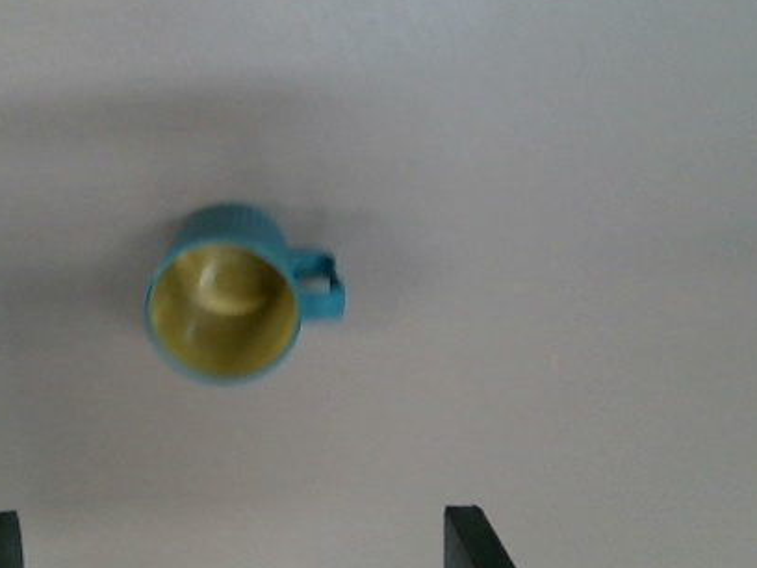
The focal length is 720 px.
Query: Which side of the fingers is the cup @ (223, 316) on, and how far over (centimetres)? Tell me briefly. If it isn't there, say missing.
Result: The side offset from the fingertips to the cup @ (223, 316) works out to 2.4cm left.
